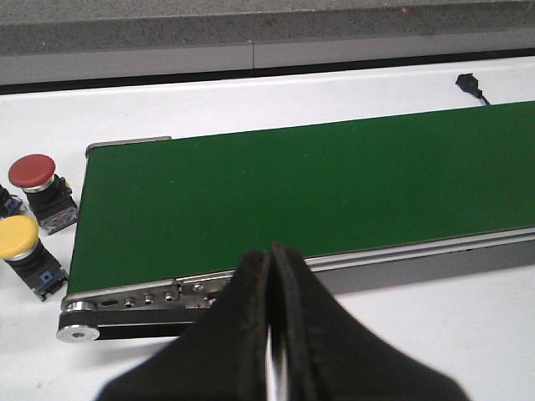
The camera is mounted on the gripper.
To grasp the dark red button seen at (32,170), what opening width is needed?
0.038 metres
